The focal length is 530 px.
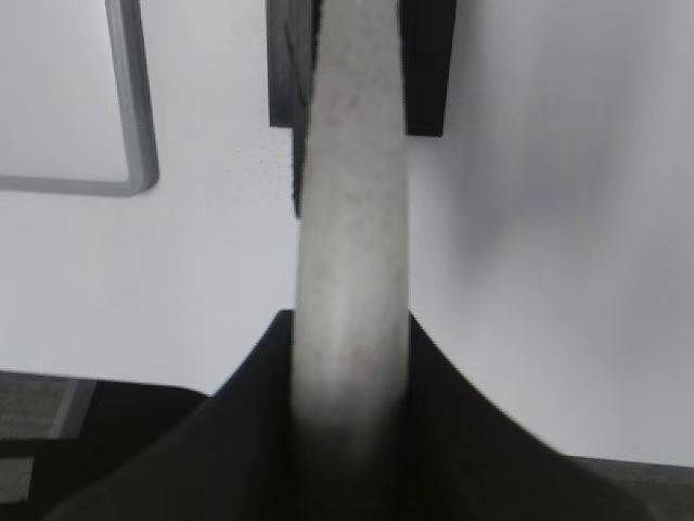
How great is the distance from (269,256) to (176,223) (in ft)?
0.161

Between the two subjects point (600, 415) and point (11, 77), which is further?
point (600, 415)

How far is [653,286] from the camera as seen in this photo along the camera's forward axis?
10.41 inches

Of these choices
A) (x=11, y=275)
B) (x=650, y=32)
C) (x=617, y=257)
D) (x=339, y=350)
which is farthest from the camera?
(x=11, y=275)

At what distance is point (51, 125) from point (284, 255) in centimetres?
12.2

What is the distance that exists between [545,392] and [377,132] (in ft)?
0.830

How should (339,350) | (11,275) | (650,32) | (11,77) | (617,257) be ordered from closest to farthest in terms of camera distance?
(339,350) → (650,32) → (11,77) → (617,257) → (11,275)

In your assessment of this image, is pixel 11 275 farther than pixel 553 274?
Yes

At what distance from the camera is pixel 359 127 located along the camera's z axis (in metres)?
0.090

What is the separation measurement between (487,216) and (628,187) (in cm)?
6.3

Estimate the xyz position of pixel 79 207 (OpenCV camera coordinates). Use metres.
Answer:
(-0.134, -0.016, 0.268)

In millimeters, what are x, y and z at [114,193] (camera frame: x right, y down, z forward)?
(-112, -23, 256)

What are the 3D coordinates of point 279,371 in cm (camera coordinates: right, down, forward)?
(-1.2, 2.3, 9.4)

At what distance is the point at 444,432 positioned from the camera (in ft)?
0.240

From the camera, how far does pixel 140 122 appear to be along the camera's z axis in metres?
0.242

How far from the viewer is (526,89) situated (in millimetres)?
229

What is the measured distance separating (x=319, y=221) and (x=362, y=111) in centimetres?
2.0

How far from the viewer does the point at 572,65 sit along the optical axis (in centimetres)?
22.3

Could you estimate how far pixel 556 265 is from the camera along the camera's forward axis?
0.263 meters

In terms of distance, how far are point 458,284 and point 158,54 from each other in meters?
0.177

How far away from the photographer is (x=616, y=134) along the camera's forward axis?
0.234 metres

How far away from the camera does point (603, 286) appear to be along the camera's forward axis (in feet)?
0.874

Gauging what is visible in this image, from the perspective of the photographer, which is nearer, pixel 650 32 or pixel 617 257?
pixel 650 32
